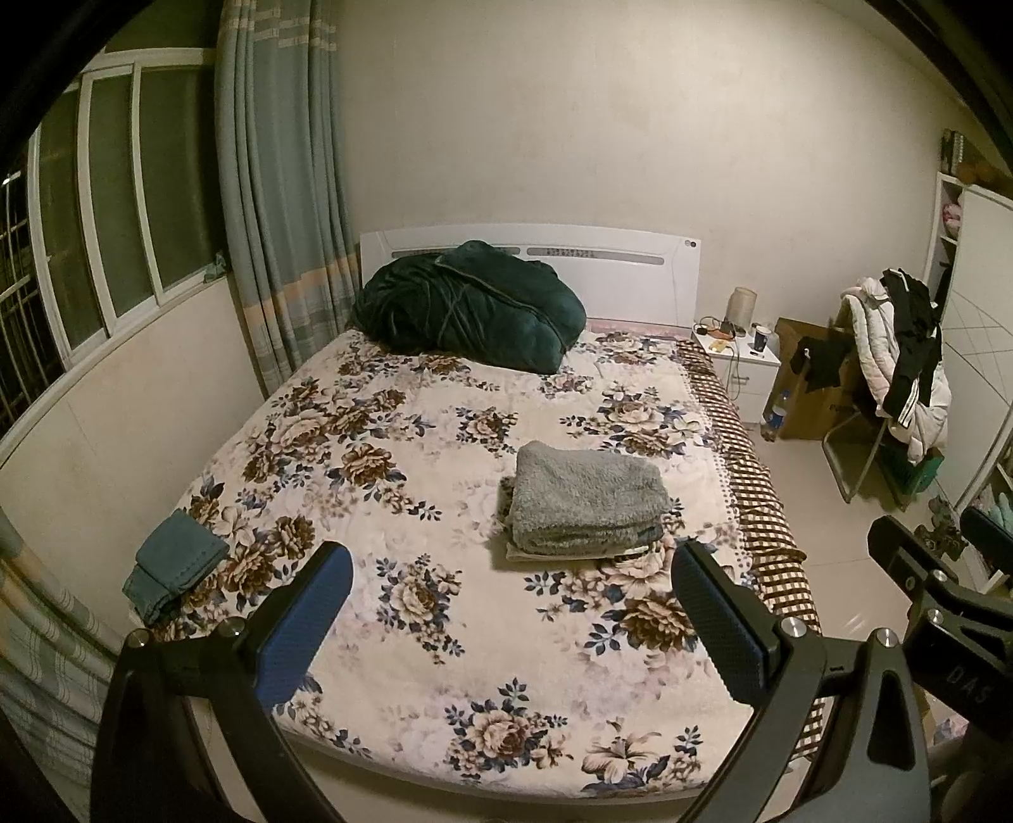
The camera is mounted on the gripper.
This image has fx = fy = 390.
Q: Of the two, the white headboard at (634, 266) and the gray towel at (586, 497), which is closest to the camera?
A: the gray towel
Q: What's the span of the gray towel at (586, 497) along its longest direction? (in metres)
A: ~0.400 metres
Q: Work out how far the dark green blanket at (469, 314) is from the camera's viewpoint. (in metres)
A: ~1.422 metres
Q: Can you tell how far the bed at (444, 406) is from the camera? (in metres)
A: ~1.225 metres
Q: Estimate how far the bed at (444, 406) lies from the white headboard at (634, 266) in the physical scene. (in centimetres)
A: ~118.4 centimetres
